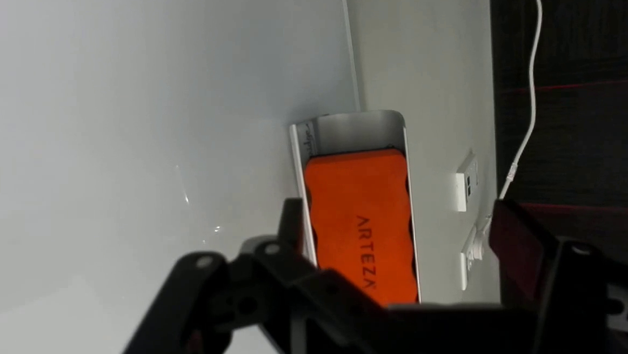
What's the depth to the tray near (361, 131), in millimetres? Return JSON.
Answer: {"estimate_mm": 247}
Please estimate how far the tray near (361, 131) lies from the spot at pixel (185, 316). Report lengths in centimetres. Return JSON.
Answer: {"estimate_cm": 17.8}
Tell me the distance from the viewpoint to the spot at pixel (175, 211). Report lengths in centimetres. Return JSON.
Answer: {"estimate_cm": 17.9}
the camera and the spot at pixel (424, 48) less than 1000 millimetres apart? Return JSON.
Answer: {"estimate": true}
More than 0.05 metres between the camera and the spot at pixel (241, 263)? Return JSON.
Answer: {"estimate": true}
